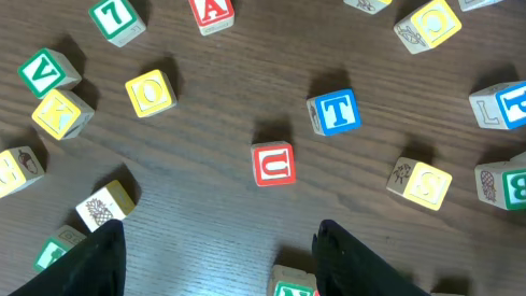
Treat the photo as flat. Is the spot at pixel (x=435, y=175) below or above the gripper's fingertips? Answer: above
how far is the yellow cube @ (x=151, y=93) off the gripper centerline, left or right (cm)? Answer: left by 5.1 cm
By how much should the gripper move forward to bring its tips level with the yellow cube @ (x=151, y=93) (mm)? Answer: 182 mm
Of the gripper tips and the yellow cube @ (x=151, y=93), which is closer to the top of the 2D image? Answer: the yellow cube @ (x=151, y=93)
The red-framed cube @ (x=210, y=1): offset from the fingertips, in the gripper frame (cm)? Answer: left by 0.5 cm, up by 3.3 cm, forward by 21.1 cm
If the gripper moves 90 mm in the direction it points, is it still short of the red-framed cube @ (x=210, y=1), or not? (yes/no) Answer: yes
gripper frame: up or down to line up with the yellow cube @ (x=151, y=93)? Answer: down
